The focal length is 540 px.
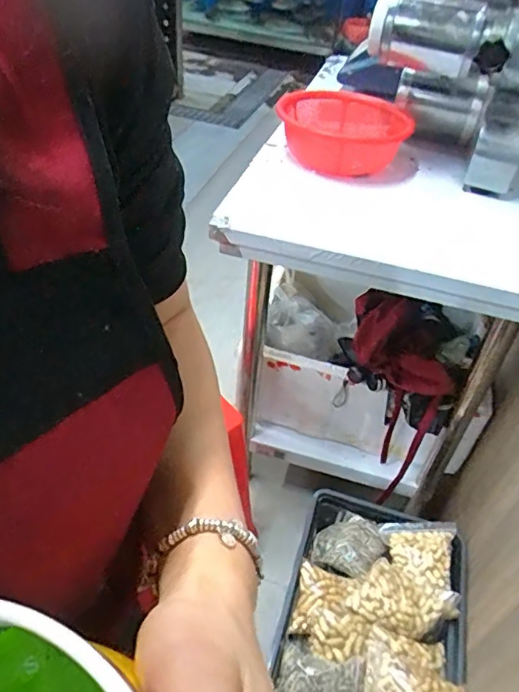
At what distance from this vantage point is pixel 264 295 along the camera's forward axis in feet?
3.343

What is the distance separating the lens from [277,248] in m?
0.890

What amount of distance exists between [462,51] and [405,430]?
0.708m

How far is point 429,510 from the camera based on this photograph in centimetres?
120.5

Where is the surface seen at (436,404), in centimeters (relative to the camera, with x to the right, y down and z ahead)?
(34.7, 11.6, 105.5)

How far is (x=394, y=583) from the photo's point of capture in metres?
0.941

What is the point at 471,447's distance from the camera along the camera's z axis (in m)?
1.128

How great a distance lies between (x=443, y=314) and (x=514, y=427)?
342 millimetres

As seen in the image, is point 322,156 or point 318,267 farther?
point 322,156

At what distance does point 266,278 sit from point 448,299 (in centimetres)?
32.9

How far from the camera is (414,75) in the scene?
1069 millimetres

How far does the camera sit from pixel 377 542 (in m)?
1.023

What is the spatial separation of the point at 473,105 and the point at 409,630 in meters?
0.947

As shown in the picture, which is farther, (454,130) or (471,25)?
(454,130)

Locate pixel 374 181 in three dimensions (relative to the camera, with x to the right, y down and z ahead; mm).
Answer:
(220, -315, 1027)

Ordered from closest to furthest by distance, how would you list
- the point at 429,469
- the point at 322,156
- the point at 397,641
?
the point at 397,641 → the point at 322,156 → the point at 429,469

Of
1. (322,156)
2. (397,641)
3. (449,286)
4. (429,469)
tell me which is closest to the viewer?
(449,286)

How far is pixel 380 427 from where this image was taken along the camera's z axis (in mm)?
1165

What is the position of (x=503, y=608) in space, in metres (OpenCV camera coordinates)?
(0.384, 0.413, 0.845)

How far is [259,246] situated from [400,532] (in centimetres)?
60.8

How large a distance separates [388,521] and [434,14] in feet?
3.089

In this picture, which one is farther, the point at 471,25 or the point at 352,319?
the point at 352,319

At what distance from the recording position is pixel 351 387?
1123mm
